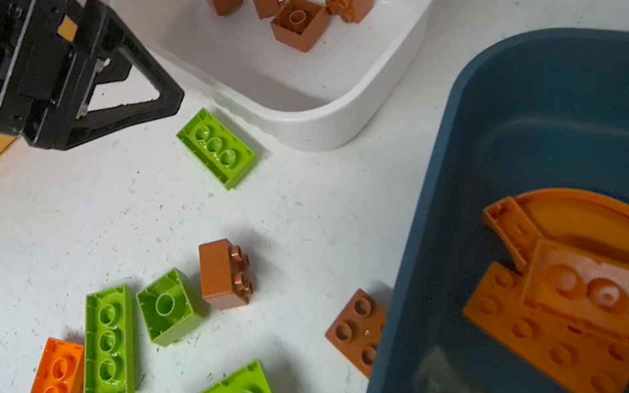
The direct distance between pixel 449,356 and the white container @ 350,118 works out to 13.0 cm.
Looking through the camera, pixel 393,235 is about 30.0 cm away.
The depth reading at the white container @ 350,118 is 28.8 cm.
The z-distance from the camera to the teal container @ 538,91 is 28.7 cm.
